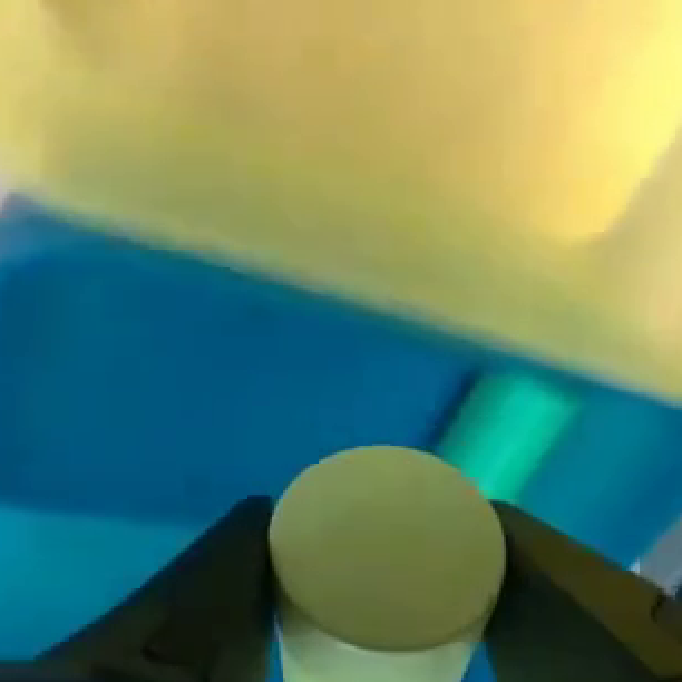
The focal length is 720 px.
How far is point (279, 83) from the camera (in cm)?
16.6
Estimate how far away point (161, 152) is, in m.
0.168
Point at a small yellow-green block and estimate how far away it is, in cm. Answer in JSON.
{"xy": [384, 585], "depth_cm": 8.7}
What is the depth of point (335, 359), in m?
0.215
